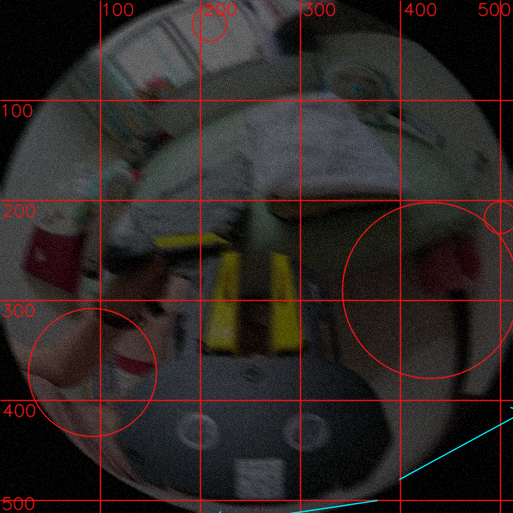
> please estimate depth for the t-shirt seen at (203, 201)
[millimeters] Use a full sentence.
The distance from the camera to the t-shirt seen at (203, 201) is 445 millimeters.
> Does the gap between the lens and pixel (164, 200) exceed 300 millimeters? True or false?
true
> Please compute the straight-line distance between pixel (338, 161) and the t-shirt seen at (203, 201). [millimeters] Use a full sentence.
The 3D distance between pixel (338, 161) and the t-shirt seen at (203, 201) comes to 398 millimeters.
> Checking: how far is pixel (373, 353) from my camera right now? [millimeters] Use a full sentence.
Pixel (373, 353) appears at a camera distance of 544 millimeters.
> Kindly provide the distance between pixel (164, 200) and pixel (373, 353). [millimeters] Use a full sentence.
The real-world distance between pixel (164, 200) and pixel (373, 353) is approximately 1268 millimeters.
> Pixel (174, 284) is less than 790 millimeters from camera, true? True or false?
true
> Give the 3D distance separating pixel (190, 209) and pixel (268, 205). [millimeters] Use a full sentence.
From pixel (190, 209) to pixel (268, 205) it is 297 millimeters.
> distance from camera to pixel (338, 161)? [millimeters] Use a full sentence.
The photo places pixel (338, 161) at a depth of 219 millimeters.
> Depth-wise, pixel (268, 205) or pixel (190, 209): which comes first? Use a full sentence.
Of the two, pixel (268, 205) and pixel (190, 209), the one nearest the camera is pixel (268, 205).
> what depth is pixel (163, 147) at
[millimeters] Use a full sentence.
From the lens, pixel (163, 147) is about 1222 millimeters away.
